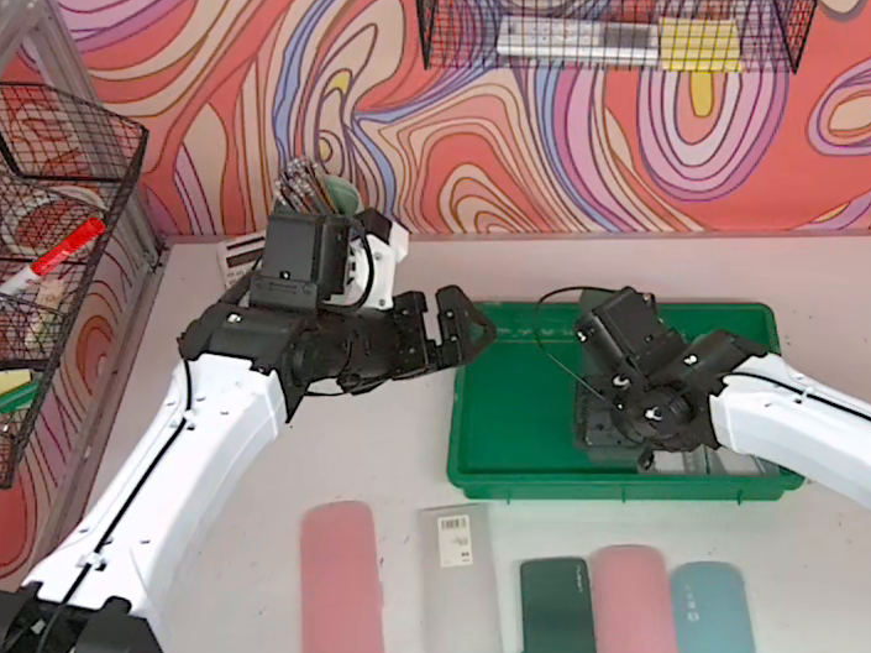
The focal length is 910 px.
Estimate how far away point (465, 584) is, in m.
0.909
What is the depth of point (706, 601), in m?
0.903
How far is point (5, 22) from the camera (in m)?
0.902
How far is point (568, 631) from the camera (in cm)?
86.9
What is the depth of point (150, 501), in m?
0.489
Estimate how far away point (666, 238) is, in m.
1.270
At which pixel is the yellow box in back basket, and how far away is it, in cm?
(717, 45), 93.8 cm
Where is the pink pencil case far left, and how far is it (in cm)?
(341, 606), 90.3 cm
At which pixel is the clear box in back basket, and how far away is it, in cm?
(565, 41), 83.5 cm
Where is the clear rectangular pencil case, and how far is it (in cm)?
(460, 576), 91.4 cm
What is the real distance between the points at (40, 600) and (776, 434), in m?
0.443
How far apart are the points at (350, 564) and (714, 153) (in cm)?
67.5
